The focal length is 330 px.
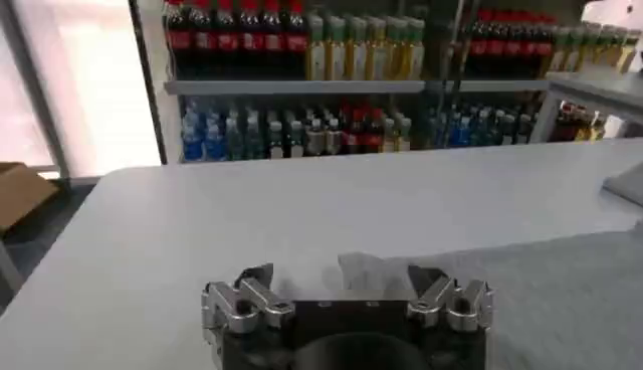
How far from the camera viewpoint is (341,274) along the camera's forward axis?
24.6 centimetres

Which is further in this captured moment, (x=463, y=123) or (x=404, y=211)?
(x=463, y=123)

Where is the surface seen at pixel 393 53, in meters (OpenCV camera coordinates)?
(0.249, -0.475, 1.160)

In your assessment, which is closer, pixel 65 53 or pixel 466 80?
pixel 466 80

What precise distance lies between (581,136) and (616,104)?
0.636 meters

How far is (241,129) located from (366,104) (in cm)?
49.3

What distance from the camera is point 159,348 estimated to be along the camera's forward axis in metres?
0.189

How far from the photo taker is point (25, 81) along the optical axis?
1445 millimetres

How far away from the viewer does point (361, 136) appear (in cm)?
124.8

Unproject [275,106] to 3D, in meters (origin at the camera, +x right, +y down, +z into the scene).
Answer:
(-0.185, -0.330, 1.316)

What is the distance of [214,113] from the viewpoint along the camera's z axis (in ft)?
4.025

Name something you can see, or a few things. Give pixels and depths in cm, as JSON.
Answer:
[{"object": "shirt", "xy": [366, 271], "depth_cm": 25.1}]

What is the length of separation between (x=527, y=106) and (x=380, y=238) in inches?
60.96

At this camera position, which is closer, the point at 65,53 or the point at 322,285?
the point at 322,285

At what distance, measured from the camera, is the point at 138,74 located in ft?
5.140

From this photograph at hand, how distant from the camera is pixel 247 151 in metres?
1.185

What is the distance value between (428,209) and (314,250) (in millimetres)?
131

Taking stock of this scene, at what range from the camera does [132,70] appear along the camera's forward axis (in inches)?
61.07
